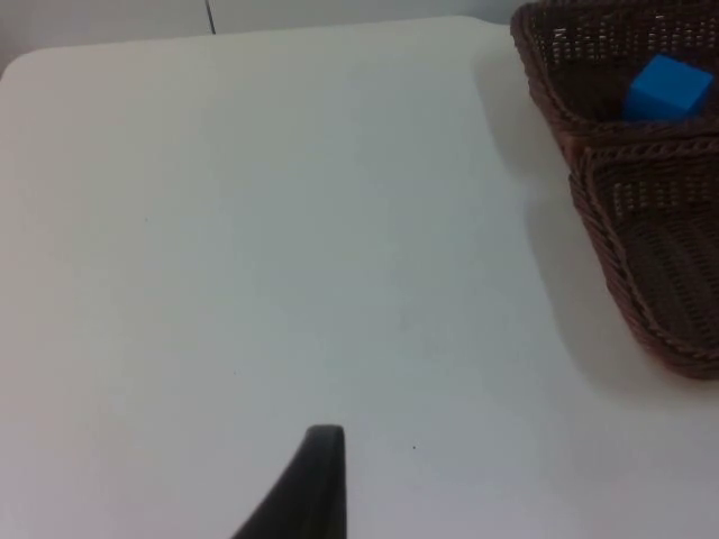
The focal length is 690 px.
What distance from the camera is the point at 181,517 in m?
0.40

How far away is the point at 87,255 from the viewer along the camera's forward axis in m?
0.54

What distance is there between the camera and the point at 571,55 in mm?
643

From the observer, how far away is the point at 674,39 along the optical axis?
0.64m

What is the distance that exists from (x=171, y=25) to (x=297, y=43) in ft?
0.43

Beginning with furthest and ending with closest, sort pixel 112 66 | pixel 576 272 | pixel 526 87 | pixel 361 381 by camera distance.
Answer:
pixel 112 66 → pixel 526 87 → pixel 576 272 → pixel 361 381

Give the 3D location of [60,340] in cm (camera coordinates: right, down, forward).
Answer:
(-21.2, 4.1, 48.6)

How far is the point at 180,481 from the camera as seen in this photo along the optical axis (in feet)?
1.37

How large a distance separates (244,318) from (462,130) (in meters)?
0.27

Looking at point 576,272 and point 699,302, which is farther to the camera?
point 576,272

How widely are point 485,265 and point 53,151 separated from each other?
39.8 cm

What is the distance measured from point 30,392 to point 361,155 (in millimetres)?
321

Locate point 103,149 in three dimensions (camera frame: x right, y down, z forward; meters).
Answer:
(-0.232, -0.119, 0.621)

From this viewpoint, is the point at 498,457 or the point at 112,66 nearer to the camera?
the point at 498,457

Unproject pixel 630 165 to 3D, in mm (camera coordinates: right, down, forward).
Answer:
(195, -85, 506)

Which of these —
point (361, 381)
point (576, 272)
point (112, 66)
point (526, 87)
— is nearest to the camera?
point (361, 381)

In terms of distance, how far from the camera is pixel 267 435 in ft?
1.43

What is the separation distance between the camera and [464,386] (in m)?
0.45

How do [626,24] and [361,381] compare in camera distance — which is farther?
[626,24]

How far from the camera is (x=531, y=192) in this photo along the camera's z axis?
0.57 m

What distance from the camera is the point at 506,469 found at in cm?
41.5

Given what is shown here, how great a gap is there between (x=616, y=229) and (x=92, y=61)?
54.0 centimetres

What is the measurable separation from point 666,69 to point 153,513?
500mm
